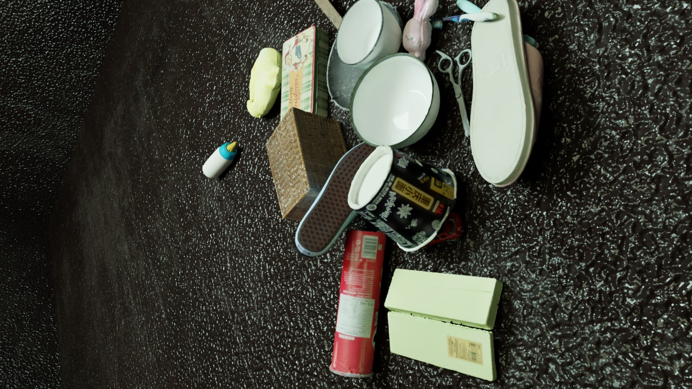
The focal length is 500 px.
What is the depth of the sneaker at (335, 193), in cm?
83.8
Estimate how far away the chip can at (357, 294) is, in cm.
81.7
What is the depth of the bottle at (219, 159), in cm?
129.2
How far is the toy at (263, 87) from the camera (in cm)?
116.8
